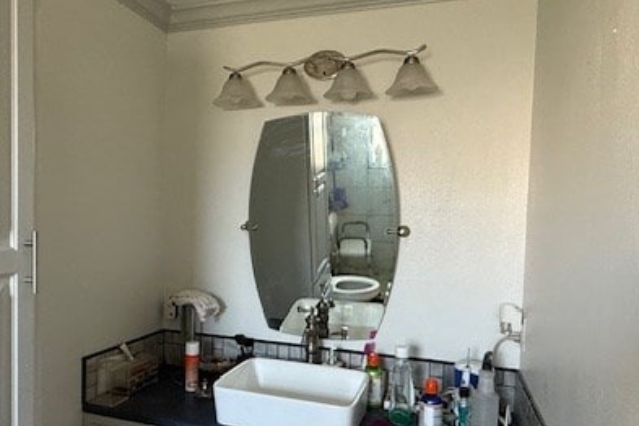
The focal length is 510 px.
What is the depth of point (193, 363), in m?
1.926
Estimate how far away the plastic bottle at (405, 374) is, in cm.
179.1
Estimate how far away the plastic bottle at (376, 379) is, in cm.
182.6
